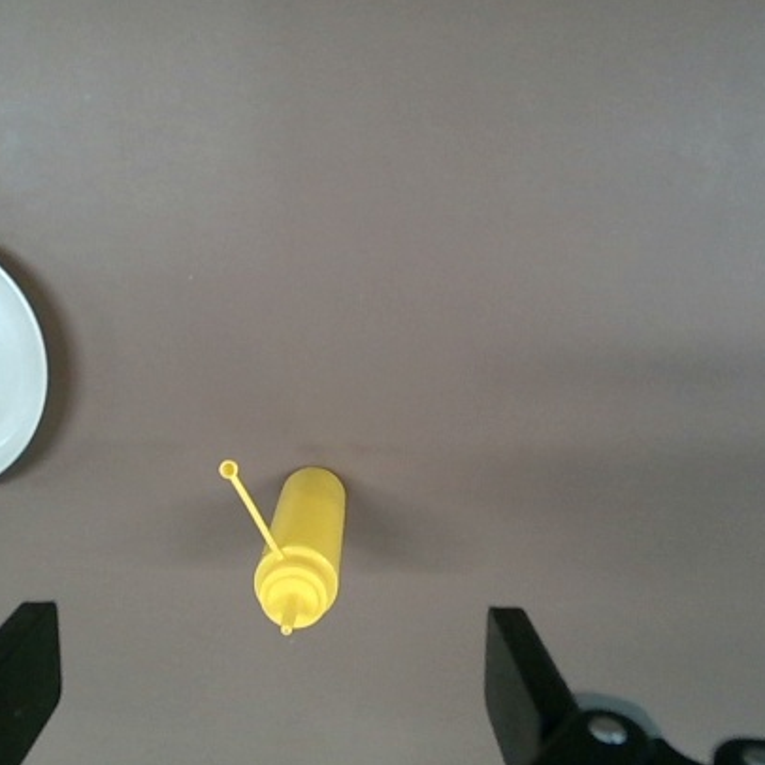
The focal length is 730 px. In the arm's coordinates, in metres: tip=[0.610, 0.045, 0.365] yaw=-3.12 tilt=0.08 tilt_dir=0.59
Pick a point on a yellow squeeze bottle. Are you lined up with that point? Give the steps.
Yellow squeeze bottle: pixel (298, 566)
Spot straight below the gripper: (342, 360)
Error right in the image ~ -0.019 m
Error up in the image ~ -0.091 m
Image right, in the arm's axes = (cos(yaw), sin(yaw)) = (cos(-3.12), sin(-3.12)) = (-1.000, -0.022)
Image up, in the arm's axes = (-sin(yaw), cos(yaw)) = (0.022, -1.000)
Move = error right * image right + error up * image up = -0.019 * (-1.000, -0.022) + (-0.091) * (0.022, -1.000) = (0.017, 0.091) m
Target = tip + move = (0.610, 0.045) + (0.017, 0.091) = (0.627, 0.136) m
Distance to move = sqrt(0.017**2 + 0.091**2) = 0.093 m
Lined up (within 0.02 m)? 0.093 >= 0.02, so no
